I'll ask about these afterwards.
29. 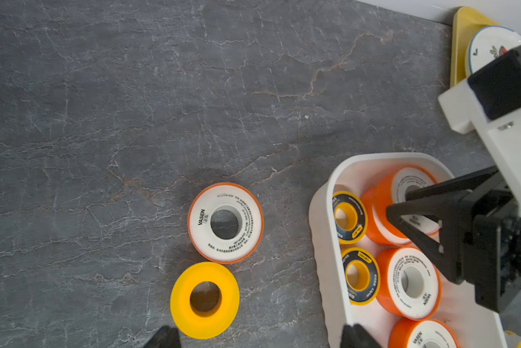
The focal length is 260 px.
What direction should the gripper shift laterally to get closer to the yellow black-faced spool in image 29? right
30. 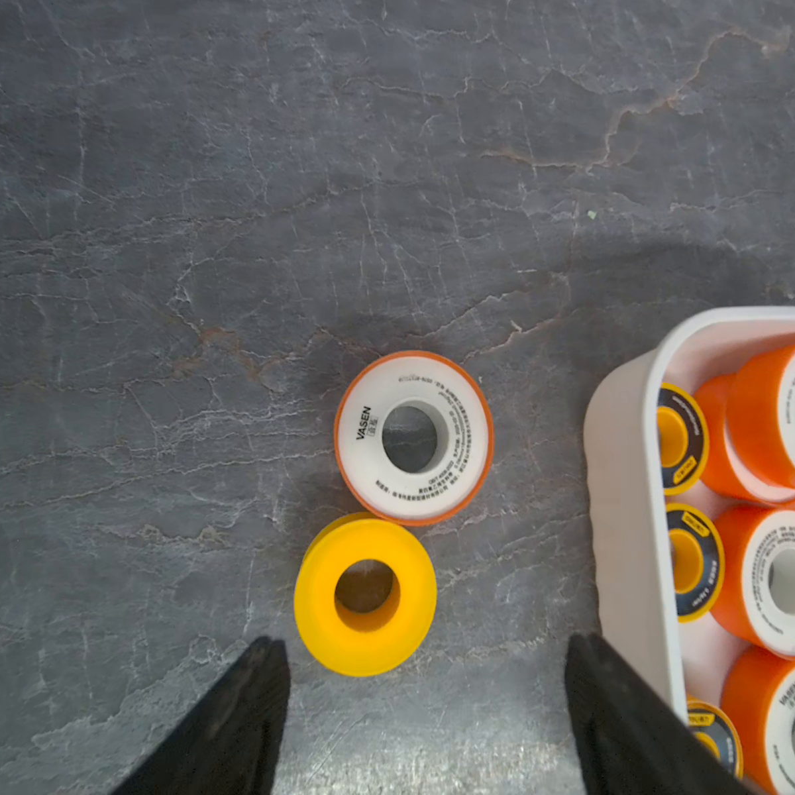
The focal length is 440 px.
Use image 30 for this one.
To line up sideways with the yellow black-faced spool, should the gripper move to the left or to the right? right
